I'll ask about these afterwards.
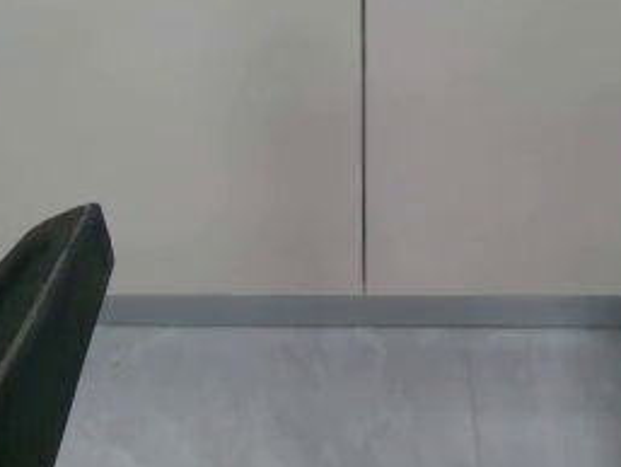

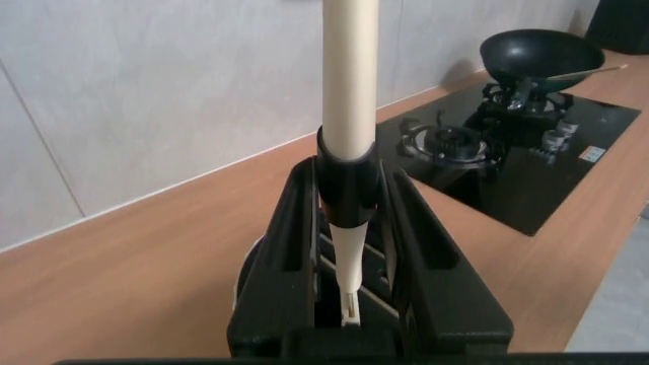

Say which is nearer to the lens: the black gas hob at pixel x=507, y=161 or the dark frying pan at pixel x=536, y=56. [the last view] The black gas hob is nearer the lens.
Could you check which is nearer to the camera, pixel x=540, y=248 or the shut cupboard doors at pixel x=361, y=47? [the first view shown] the shut cupboard doors at pixel x=361, y=47
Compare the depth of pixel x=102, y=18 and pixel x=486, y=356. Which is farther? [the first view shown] That would be pixel x=486, y=356.
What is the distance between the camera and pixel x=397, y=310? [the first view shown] Roughly 1.016 m.
